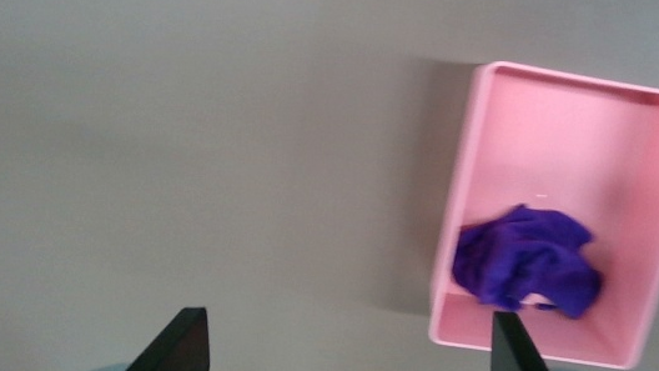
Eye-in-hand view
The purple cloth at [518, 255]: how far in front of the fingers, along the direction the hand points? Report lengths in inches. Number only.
15.4
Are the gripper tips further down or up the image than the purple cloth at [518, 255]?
down
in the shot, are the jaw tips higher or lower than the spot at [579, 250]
lower
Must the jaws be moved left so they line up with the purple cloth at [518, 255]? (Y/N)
N
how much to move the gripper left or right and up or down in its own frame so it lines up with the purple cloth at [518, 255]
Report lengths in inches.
right by 6.6 / down by 4.6
